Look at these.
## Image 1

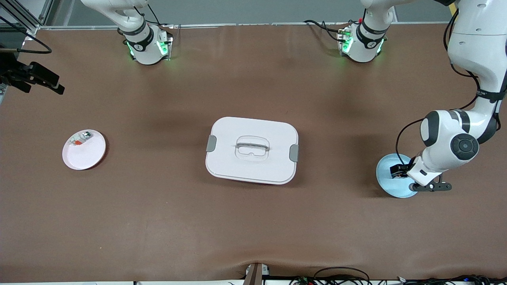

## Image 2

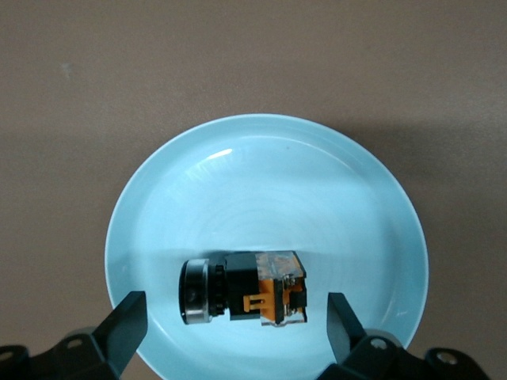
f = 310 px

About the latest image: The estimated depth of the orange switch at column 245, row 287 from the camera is 16.0 centimeters.
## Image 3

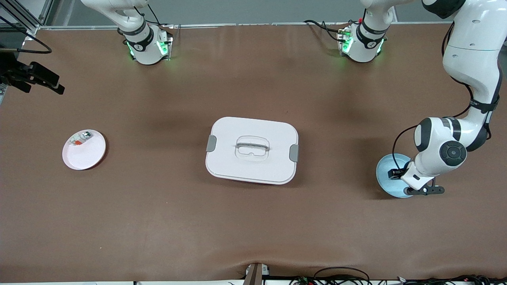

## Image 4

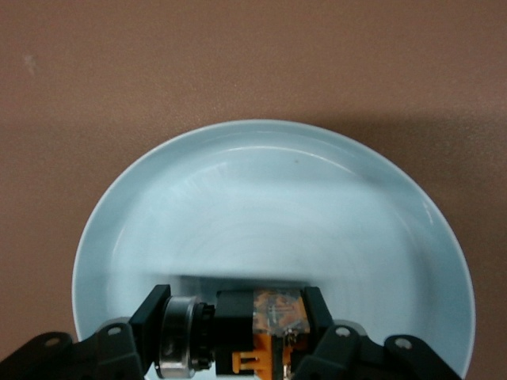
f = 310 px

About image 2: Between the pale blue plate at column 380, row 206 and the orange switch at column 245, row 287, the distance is 8.6 centimeters.
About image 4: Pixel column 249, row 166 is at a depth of 14.1 centimeters.
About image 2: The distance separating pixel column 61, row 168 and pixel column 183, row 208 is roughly 8.6 centimeters.
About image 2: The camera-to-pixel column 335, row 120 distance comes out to 17.6 centimeters.
